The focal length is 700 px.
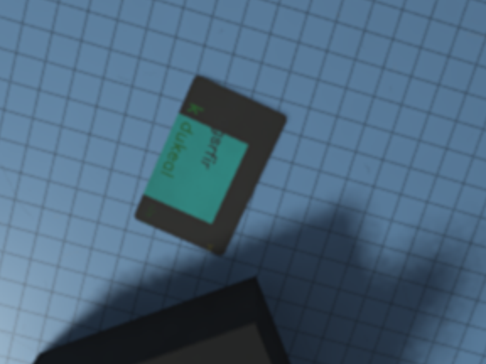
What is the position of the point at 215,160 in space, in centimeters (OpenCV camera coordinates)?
(-1.5, -1.1, 37.6)

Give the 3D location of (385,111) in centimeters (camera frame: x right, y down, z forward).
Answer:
(7.6, -3.7, 37.0)

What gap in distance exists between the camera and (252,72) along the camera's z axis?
36.7cm

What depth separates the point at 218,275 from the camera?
39.1 centimetres

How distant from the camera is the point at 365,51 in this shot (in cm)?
36.4

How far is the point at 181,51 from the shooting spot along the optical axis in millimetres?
365

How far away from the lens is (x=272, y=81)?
1.207ft

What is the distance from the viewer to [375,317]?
1.294ft

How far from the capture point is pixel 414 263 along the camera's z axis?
1.271ft

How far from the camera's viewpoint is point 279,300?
393 mm

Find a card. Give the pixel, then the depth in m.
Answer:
(209, 166), 0.377 m
